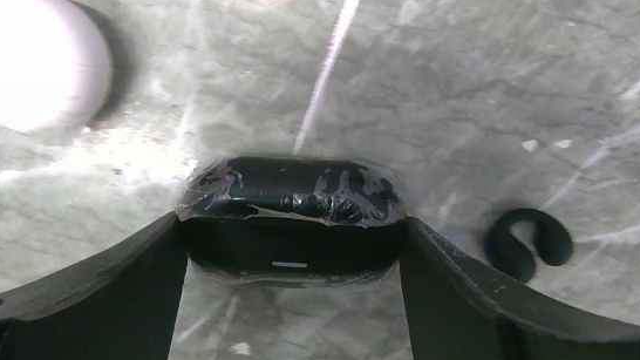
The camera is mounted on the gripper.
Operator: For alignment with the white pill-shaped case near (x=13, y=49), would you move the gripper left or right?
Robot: left
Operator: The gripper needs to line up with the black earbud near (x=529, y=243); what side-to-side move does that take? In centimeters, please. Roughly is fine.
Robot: right by 8 centimeters
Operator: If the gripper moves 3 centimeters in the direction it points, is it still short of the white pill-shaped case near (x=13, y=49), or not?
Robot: no
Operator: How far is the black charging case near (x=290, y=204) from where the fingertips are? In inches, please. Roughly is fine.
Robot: 1 inch
